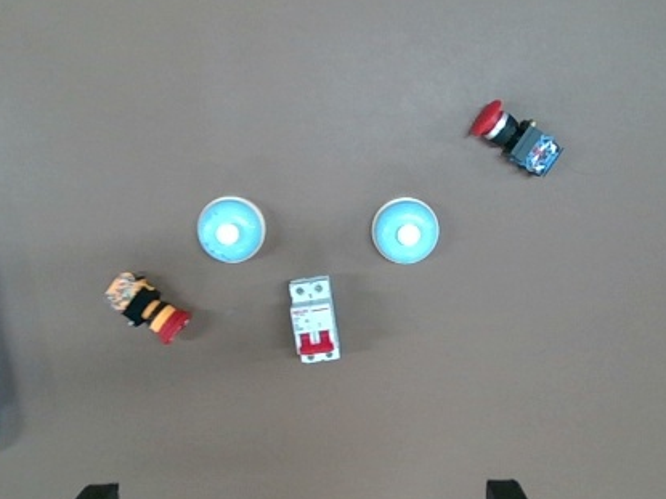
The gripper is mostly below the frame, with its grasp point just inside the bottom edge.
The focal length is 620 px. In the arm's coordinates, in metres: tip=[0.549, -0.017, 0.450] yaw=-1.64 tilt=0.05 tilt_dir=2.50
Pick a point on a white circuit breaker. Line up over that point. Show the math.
White circuit breaker: pixel (316, 340)
Where the gripper would land: (341, 254)
Gap right in the image ≈ -0.021 m
Gap up in the image ≈ -0.069 m
Image right, in the arm's axes = (cos(yaw), sin(yaw)) = (cos(-1.64), sin(-1.64)) = (-0.069, -0.998)
Image up, in the arm's axes = (-sin(yaw), cos(yaw)) = (0.998, -0.069)
Move = gap right × image right + gap up × image up = -0.021 × (-0.069, -0.998) + (-0.069) × (0.998, -0.069) = (-0.067, 0.026) m
Goal = tip + move = (0.549, -0.017) + (-0.067, 0.026) = (0.482, 0.009) m
Length of the move = √((-0.067)² + 0.026²) = 0.072 m
Lined up already (within 0.02 m)? 0.072 ≥ 0.02, so no
